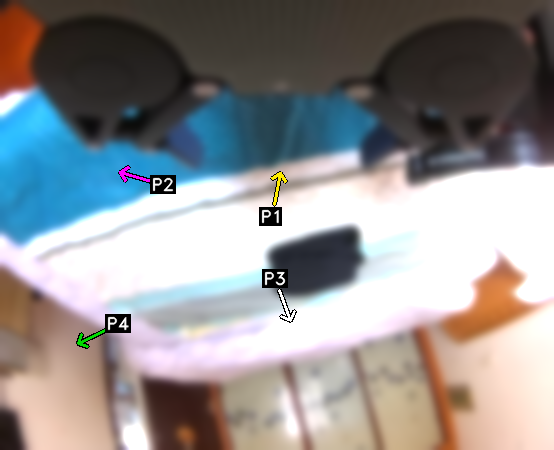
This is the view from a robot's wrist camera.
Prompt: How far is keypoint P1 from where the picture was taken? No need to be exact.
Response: 38 cm

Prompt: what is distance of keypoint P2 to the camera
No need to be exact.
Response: 29 cm

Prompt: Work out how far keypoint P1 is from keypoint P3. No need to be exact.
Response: 90 cm

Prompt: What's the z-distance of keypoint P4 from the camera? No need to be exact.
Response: 133 cm

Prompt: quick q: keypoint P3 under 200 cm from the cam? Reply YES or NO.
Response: YES

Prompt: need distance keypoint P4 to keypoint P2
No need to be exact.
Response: 193 cm

